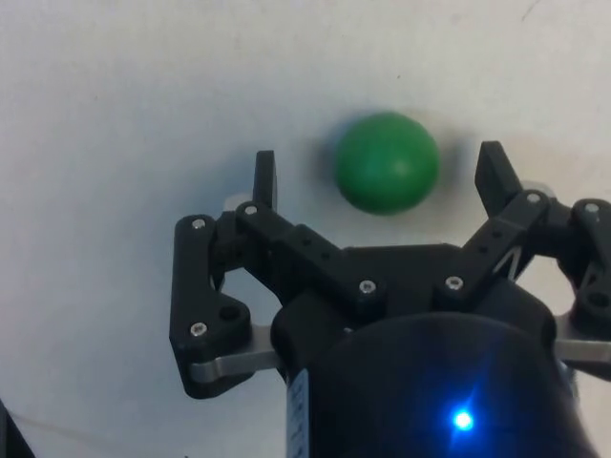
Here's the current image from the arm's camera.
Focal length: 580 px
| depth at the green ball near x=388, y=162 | 9.0 inches |
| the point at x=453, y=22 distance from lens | 9.0 inches |
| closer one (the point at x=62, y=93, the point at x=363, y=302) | The point at x=363, y=302 |
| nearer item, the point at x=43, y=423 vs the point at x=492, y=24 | The point at x=492, y=24 |
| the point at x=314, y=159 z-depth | 10.7 inches |
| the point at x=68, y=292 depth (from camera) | 13.3 inches |
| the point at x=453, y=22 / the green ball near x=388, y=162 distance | 2.4 inches |
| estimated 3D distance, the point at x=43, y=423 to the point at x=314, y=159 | 12.0 inches |
